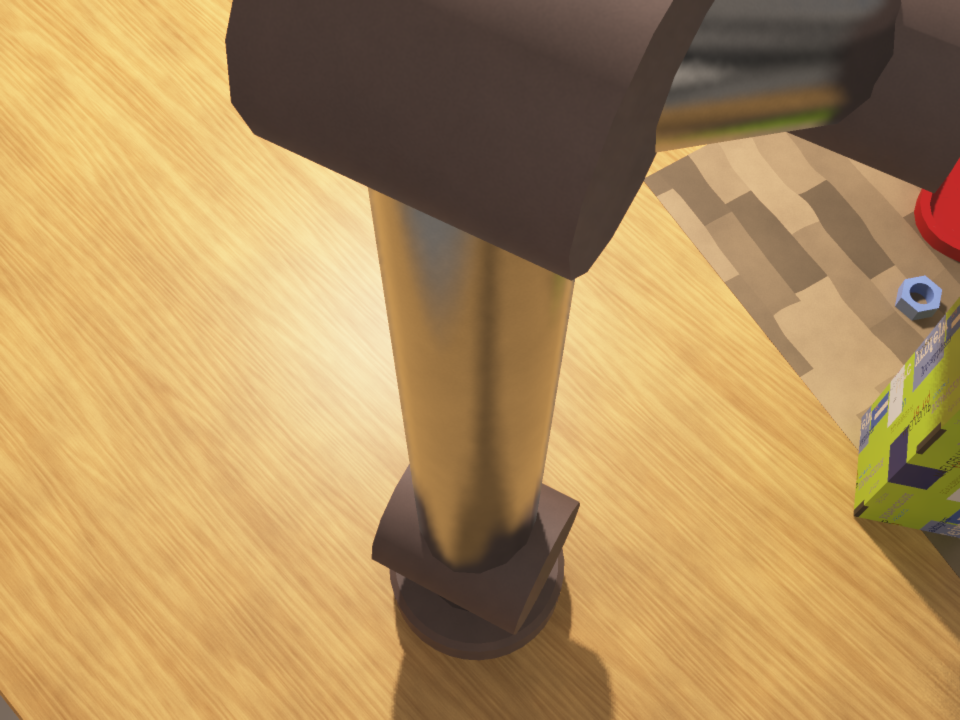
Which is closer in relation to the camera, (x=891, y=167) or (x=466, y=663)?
(x=891, y=167)

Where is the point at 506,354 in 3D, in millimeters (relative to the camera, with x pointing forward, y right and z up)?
(358, 8, 2)

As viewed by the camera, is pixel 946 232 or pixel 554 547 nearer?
pixel 554 547

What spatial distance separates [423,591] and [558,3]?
0.501 m

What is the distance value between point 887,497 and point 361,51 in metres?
0.551

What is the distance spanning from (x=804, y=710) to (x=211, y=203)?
1.723ft

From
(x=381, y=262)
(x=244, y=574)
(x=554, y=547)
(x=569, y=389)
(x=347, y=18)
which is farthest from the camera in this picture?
(x=569, y=389)

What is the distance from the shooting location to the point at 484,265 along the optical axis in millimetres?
304

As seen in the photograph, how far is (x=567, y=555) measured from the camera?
728 mm

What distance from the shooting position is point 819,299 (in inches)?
31.65

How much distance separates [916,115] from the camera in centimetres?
33.3

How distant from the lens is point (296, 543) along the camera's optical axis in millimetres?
731

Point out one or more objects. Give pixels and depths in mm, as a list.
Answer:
- nut (920, 288): 800 mm

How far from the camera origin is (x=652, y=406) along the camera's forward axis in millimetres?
771

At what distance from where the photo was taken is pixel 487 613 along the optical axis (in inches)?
23.92

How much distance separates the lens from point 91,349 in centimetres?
78.7

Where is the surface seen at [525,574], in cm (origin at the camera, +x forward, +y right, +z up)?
(58.9, 2.3, -10.9)

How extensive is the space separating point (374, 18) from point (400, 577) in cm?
49.2
